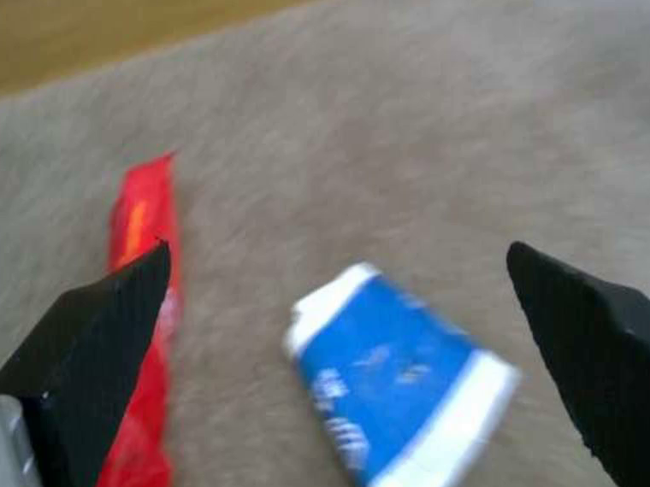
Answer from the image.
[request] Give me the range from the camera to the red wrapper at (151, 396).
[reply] 23.8 centimeters
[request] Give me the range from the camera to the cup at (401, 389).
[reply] 24.5 centimeters
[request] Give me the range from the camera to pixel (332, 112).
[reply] 40.4 centimeters
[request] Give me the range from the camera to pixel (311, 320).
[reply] 27.5 centimeters
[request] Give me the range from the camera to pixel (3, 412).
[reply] 6.4 centimeters
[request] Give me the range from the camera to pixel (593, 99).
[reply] 41.6 centimeters
